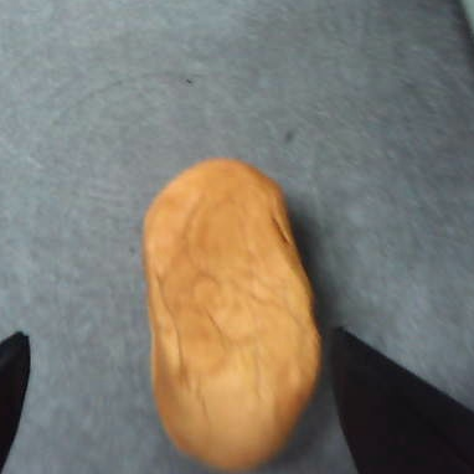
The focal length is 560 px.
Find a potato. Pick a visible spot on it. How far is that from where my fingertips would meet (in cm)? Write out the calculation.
Where the fingertips would meet: pixel (183, 349), depth ≈ 12.3 cm
Potato: pixel (236, 340), depth ≈ 15.3 cm
Forward = object depth - fingertip depth = 15.3 - 12.3 = 3.0 cm
Right of the fingertips ≈ 1.5 cm
Down from the fingertips ≈ 0.5 cm
Distance = sqrt(forward^2 + right^2 + down^2) = sqrt(3.0^2 + 1.5^2 + 0.5^2) = 3.4 cm
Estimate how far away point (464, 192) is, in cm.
20.7
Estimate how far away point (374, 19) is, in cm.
22.8
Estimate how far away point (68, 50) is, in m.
0.233
